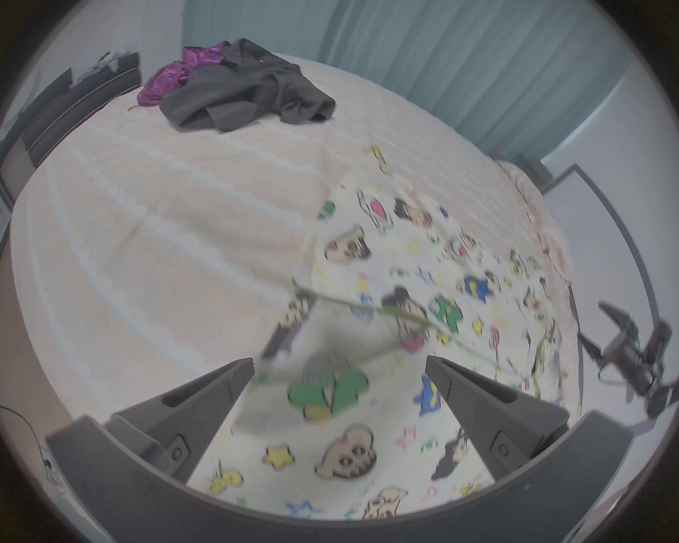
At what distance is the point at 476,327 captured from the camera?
0.18 meters

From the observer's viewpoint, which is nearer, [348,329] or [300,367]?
[300,367]

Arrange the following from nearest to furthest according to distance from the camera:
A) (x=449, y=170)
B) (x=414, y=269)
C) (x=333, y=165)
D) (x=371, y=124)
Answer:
(x=414, y=269)
(x=333, y=165)
(x=371, y=124)
(x=449, y=170)

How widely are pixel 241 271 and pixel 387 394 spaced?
0.503 ft

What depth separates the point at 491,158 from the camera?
39.70 inches

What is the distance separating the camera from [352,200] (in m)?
0.21

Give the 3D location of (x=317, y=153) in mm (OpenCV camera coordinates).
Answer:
(-31, -168, 234)

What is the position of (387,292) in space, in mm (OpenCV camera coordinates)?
(45, 19, 166)

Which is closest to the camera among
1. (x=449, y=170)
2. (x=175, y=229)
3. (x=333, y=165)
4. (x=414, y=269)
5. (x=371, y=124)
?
(x=175, y=229)

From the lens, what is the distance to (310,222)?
178 mm

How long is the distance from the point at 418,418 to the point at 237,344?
16.2 cm

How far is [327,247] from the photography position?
6.66 inches

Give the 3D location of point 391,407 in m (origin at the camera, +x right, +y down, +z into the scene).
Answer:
(0.042, 0.109, 0.123)

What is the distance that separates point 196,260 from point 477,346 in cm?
29.8

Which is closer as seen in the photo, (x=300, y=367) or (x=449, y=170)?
(x=300, y=367)

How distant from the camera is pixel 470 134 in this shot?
36.90 inches

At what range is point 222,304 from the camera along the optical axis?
0.12m

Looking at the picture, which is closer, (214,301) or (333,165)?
(214,301)

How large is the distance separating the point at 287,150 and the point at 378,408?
311mm

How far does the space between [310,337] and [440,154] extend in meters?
0.55

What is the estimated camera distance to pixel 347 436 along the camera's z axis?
0.11 m

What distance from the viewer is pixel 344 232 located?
182mm

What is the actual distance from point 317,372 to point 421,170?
1.253ft
